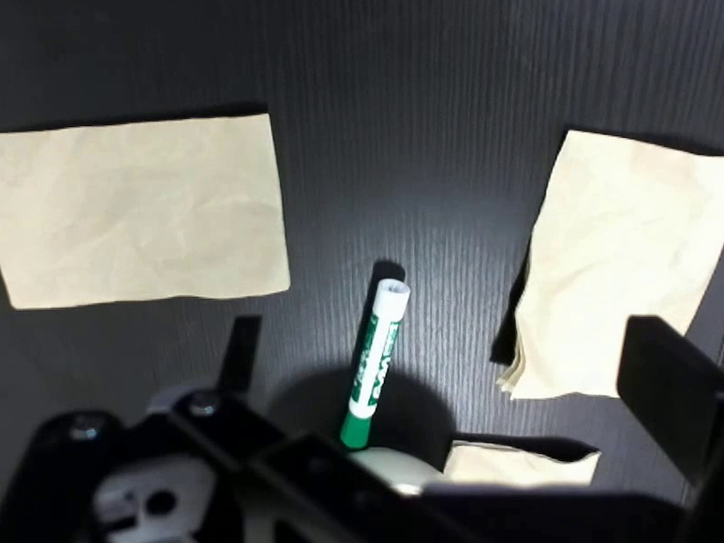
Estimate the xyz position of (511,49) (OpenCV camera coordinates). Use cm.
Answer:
(7.2, -10.8, 32.7)

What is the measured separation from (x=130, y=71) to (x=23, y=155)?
75 millimetres

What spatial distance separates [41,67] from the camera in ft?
1.042

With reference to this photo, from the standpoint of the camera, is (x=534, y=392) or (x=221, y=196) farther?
(x=534, y=392)

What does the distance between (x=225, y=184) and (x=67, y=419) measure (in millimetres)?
257

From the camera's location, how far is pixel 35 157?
13.25 inches

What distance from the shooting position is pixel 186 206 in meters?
0.354

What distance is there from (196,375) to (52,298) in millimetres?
98

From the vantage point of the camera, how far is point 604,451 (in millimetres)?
456

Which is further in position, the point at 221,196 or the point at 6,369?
the point at 6,369

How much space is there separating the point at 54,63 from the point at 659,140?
0.312 meters

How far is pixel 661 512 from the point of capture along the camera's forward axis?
0.095 m

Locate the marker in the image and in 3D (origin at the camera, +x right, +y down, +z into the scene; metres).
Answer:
(376, 354), at (0.008, 0.048, 0.383)

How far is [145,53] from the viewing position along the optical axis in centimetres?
31.7

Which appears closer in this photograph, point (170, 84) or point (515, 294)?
point (170, 84)

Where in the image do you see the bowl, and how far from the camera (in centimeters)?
(400,466), 40.4 centimeters

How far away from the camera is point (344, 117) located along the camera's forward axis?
13.32 inches

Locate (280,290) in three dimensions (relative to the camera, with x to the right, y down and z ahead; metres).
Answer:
(-0.048, 0.011, 0.383)

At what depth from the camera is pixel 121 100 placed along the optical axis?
0.327m
